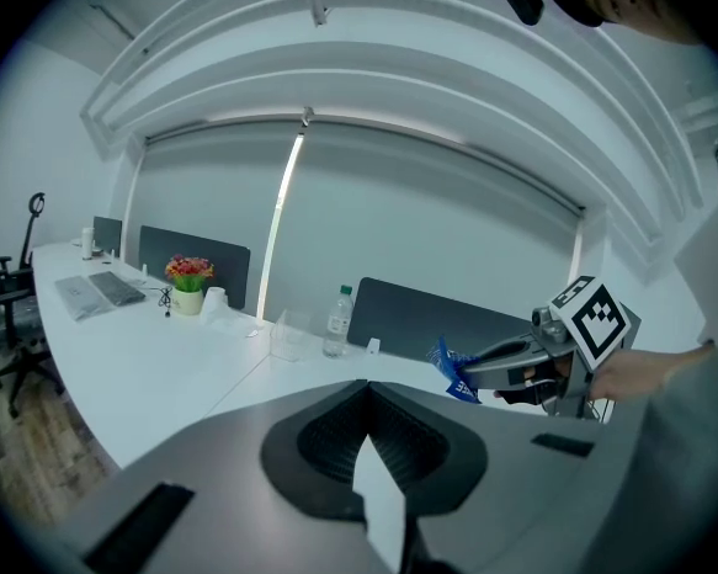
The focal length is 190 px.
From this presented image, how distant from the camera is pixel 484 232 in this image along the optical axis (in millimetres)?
792

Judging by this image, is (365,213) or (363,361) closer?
(363,361)

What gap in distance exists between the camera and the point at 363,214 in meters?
0.845

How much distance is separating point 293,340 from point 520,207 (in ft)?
3.967

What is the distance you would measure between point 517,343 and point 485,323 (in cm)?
46.6

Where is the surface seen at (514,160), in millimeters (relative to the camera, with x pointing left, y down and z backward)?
(-814, -682, -695)

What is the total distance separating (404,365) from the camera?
0.584 m

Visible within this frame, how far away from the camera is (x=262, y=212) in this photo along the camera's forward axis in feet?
2.917

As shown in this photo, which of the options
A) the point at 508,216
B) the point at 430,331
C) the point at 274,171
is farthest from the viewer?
the point at 274,171

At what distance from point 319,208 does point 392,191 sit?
357mm

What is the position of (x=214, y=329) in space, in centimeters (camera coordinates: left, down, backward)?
(44.8, 12.9, -49.2)

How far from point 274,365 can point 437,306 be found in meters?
0.516

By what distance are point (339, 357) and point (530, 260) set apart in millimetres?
1071

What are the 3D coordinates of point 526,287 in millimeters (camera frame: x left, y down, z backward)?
(-904, -2, -794)

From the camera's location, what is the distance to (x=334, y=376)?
452 millimetres

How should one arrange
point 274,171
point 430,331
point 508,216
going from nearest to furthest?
1. point 430,331
2. point 508,216
3. point 274,171

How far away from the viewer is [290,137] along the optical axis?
82.9 cm

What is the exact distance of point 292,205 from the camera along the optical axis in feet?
2.860

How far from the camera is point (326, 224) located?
0.868m

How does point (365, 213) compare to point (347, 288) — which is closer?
point (347, 288)

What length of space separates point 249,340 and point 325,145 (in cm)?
94.9

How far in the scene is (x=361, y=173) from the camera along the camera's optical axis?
823 mm
